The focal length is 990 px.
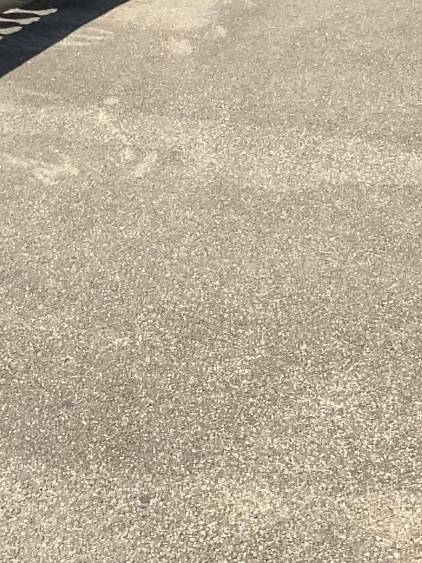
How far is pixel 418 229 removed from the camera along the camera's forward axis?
11.2ft

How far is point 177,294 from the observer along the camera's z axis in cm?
300

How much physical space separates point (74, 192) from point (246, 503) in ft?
5.62

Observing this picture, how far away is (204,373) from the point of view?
8.66 feet

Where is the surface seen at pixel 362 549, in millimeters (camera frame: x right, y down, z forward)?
(303, 535, 2107)

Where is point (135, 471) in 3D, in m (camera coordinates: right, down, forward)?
(-0.17, 0.42, 2.29)

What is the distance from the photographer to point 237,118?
4341 mm

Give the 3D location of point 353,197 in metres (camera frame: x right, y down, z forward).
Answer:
(0.52, -0.31, 3.65)

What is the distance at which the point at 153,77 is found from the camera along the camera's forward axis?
4.85 metres

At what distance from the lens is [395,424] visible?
97.5 inches

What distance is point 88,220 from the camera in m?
3.42

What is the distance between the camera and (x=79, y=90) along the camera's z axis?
464cm

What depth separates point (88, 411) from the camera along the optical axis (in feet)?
8.13
